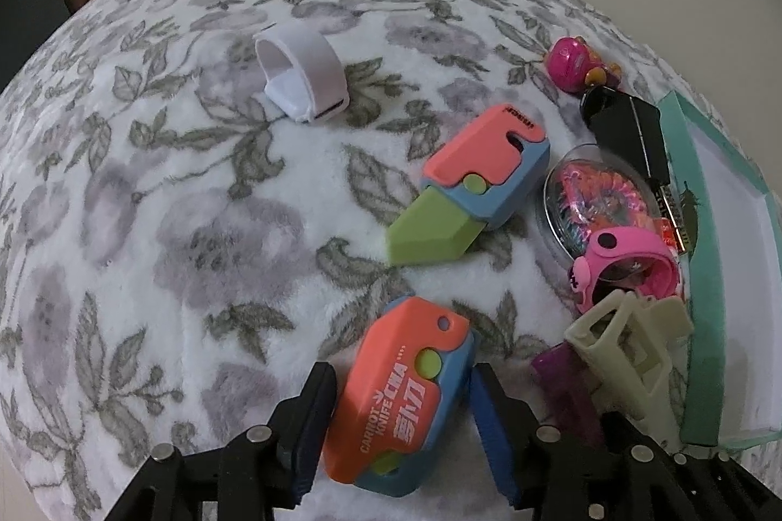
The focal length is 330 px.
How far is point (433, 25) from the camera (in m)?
0.185
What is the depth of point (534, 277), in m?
0.144
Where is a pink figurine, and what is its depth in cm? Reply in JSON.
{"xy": [572, 64], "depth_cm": 16.0}
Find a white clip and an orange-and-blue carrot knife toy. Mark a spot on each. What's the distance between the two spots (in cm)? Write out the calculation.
White clip: pixel (301, 66), depth ≈ 11.4 cm
Orange-and-blue carrot knife toy: pixel (476, 181), depth ≈ 13.1 cm
Difference across the image ≈ 8.8 cm
Depth difference = 13.1 - 11.4 = 1.7 cm
Distance = sqrt(difference across the image^2 + depth difference^2) = sqrt(8.8^2 + 1.7^2) = 9.0 cm
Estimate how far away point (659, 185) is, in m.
0.143
